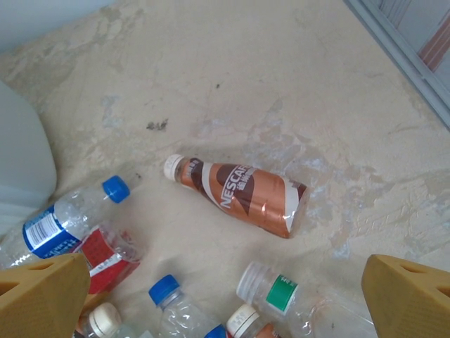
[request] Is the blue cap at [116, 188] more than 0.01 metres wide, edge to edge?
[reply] yes
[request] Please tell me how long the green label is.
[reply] about 0.028 metres
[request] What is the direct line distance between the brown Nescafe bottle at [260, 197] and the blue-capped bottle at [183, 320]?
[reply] about 0.143 metres
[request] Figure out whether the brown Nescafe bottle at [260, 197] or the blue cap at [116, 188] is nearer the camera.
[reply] the brown Nescafe bottle
